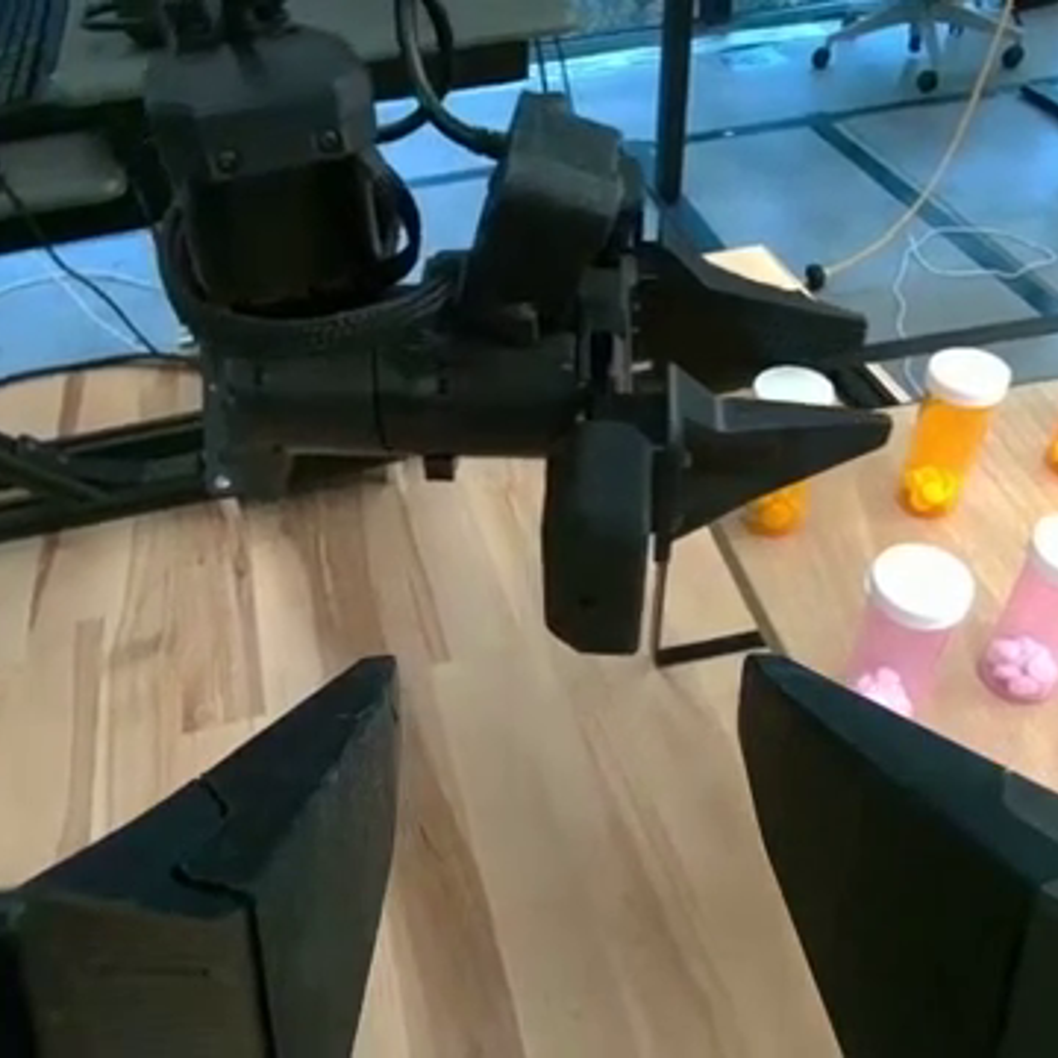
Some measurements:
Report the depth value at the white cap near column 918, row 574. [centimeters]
That's 26 cm.
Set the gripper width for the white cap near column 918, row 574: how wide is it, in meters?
Around 0.03 m across.
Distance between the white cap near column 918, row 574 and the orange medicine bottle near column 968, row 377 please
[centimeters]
Around 10 cm, point to point.
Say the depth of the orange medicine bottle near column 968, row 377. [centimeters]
33 cm from the camera.
